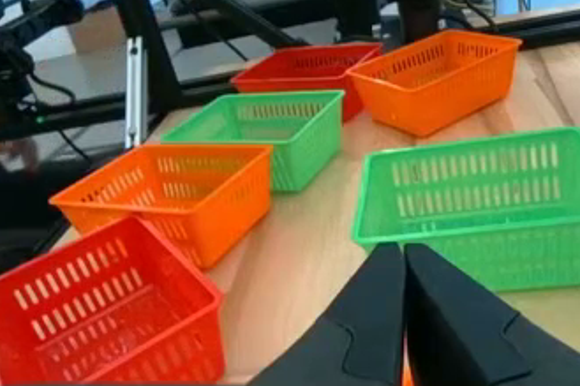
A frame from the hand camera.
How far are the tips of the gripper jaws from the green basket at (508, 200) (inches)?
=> 12.2in
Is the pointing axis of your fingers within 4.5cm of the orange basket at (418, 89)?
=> no
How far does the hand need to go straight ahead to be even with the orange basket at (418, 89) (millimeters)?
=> 412mm
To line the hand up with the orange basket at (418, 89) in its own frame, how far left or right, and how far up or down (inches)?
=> 1.7in right; 2.4in down
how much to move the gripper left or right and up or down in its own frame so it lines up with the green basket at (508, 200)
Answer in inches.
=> 3.7in right; 4.3in down
